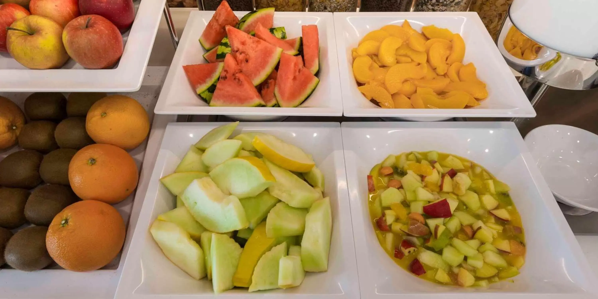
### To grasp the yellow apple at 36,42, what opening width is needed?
Approximately 3in

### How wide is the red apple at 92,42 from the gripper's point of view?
Approximately 3in

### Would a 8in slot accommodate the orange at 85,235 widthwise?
Yes

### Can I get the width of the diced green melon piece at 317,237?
Approximately 1in

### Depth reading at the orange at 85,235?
Approximately 17in

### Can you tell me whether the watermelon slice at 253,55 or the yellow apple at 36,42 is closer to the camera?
The yellow apple

